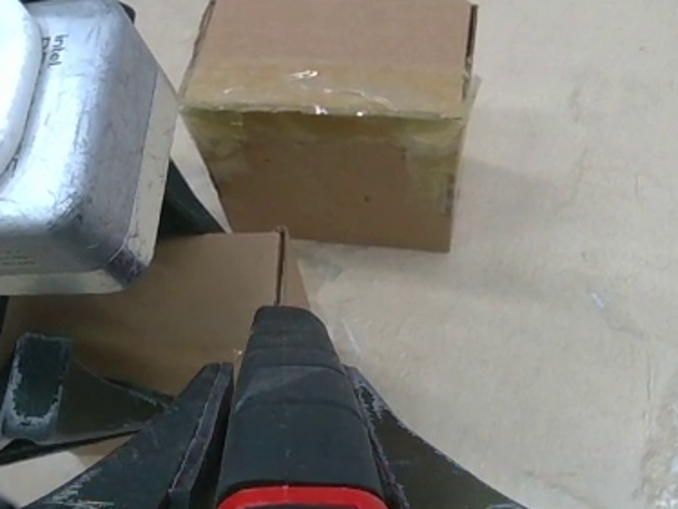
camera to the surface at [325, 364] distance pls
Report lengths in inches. 4.4
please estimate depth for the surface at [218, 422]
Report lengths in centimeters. 10.4
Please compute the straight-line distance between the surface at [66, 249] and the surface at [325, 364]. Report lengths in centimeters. 4.3
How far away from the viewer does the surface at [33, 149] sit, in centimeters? 9.8
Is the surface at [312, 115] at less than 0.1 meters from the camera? No
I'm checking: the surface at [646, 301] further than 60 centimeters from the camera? No
